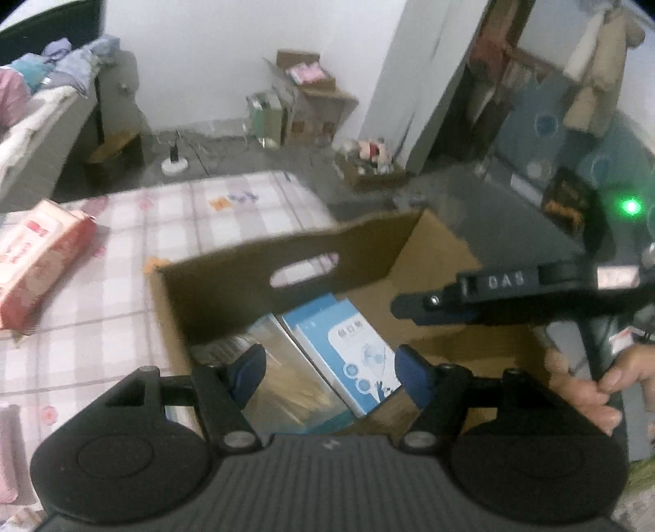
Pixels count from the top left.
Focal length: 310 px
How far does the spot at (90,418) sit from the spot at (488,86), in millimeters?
approximately 2149 mm

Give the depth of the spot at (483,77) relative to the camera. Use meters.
approximately 1.431 m

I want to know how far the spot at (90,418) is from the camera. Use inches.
approximately 2.1 in

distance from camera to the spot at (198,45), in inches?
approximately 44.5 in

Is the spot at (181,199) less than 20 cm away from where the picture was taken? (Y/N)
N

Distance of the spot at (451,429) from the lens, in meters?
approximately 0.065 m

